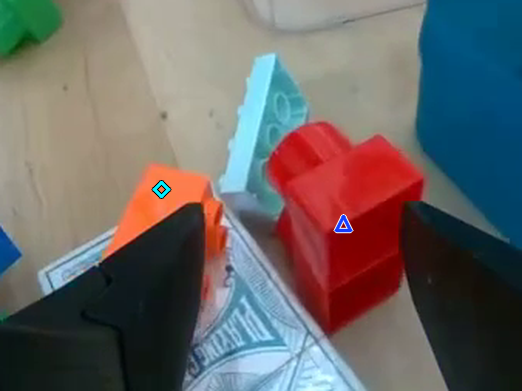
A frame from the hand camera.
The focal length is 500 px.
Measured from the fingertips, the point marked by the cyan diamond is 48 mm away.
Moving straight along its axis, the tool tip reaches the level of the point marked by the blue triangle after 9 mm.
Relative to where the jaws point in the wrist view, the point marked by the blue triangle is 6 mm down.
